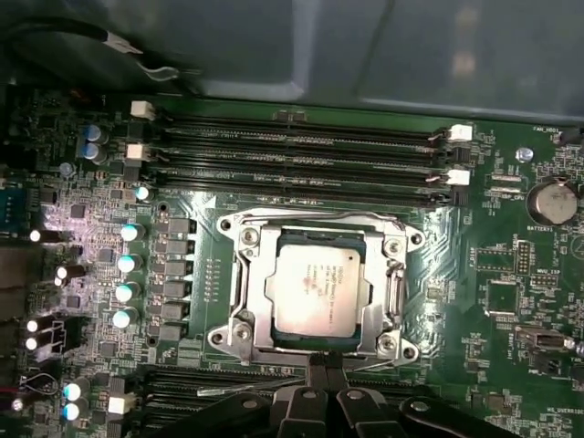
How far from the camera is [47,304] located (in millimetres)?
178

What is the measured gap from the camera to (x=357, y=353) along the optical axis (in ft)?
0.56

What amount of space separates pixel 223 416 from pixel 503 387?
5.99 inches

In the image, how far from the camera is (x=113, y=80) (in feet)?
0.57

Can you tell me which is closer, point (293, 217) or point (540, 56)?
point (540, 56)

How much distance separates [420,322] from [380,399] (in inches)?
3.01

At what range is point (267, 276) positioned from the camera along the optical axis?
0.563 feet

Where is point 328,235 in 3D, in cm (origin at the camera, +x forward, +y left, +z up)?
(17.8, -1.9, -0.5)

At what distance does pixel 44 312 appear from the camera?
17.8 cm

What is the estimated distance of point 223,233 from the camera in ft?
0.58

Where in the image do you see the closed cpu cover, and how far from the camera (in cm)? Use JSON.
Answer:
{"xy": [257, 282], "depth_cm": 17.2}

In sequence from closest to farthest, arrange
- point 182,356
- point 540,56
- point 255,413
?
point 255,413
point 540,56
point 182,356

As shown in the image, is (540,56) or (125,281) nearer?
(540,56)

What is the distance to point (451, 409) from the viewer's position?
0.332ft

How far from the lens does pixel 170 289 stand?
17.2cm

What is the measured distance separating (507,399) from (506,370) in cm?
1.4

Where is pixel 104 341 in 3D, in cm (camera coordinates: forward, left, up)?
(17.8, 9.2, -5.7)

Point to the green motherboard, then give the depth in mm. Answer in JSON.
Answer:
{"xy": [511, 265], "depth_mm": 179}

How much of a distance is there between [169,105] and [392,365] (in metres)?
0.17
